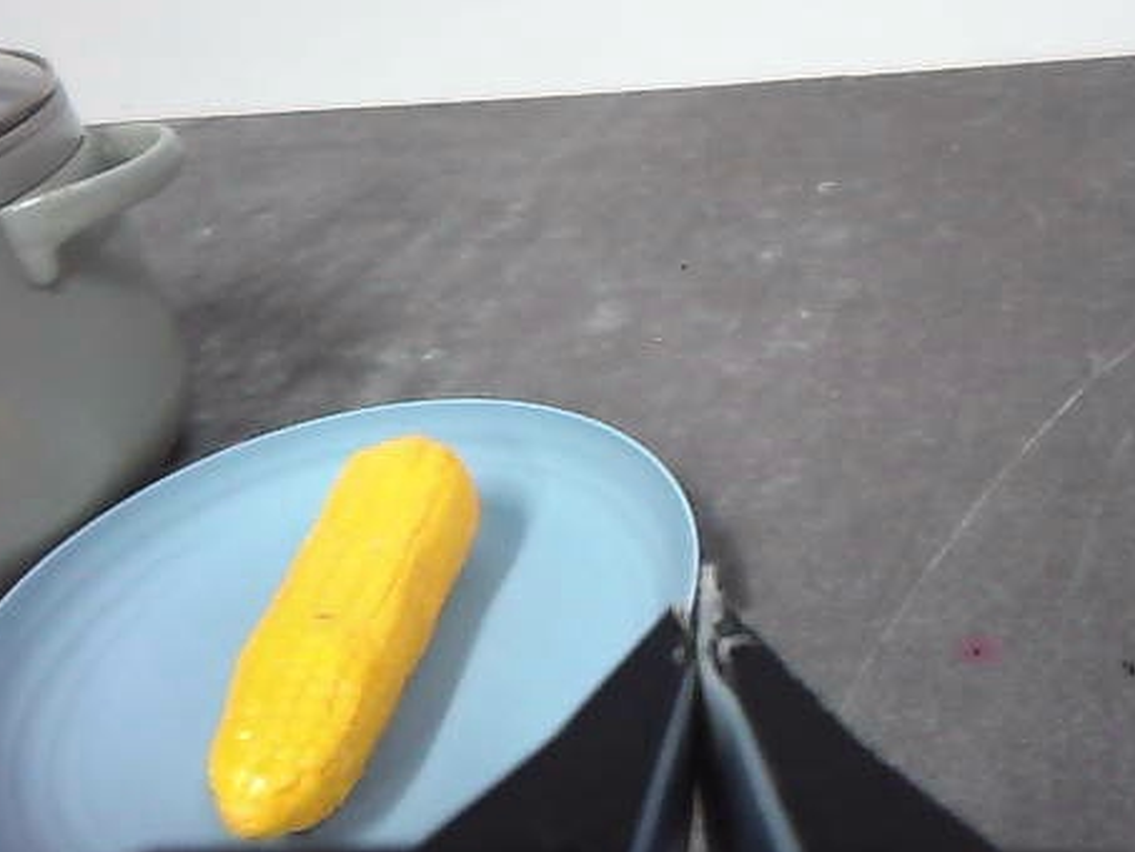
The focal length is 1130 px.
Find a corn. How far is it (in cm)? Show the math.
Pixel: (334, 650)
Endpoints: (271, 605), (407, 674)
Apparent span = √((407 - 271)² + (674 - 605)²) = 153 px
Real span ≈ 3.8 cm
Distance = focal length · real span / apparent span = 1130 · 3.8 / 153 = 28.1 cm
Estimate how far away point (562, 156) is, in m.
0.678
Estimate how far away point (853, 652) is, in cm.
30.0
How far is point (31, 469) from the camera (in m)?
0.332
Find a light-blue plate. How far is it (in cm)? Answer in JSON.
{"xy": [76, 712], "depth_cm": 30.6}
